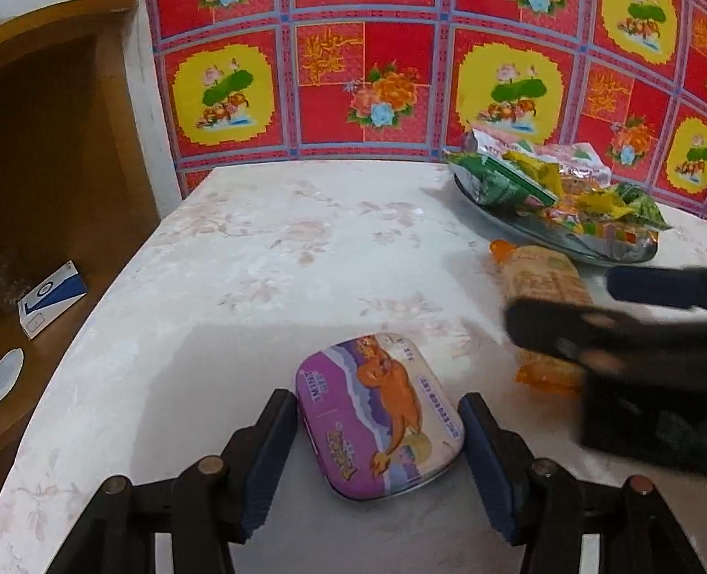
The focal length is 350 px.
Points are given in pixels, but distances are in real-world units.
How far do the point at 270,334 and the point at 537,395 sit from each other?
4.77 inches

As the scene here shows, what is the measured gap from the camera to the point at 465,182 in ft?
0.705

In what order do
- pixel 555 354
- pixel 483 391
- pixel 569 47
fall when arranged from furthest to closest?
pixel 569 47, pixel 483 391, pixel 555 354

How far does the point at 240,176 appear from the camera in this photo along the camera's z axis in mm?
307

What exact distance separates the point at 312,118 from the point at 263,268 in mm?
204

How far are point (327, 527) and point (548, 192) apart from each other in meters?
0.216

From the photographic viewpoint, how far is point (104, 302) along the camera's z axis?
0.176 metres

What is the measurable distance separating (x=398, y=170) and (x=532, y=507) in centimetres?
29.0

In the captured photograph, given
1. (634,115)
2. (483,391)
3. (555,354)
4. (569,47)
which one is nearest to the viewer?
(555,354)

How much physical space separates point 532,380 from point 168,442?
0.145m

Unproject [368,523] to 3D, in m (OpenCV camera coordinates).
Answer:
(0.004, 0.075, 0.091)

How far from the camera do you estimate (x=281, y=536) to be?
0.087 metres

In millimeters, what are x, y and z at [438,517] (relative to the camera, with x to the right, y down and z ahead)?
(27, 74, 90)

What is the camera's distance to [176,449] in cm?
10.9

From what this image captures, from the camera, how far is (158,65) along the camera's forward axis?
27.1cm

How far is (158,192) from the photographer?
375 mm

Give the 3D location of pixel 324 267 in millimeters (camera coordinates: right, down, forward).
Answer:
(-16, -11, 192)

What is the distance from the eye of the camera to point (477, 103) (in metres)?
0.292

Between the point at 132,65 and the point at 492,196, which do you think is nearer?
the point at 492,196

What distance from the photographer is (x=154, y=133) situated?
32.4cm

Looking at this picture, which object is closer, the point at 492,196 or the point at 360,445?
the point at 360,445

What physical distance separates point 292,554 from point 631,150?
0.472 metres

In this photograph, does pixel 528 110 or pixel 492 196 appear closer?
pixel 492 196
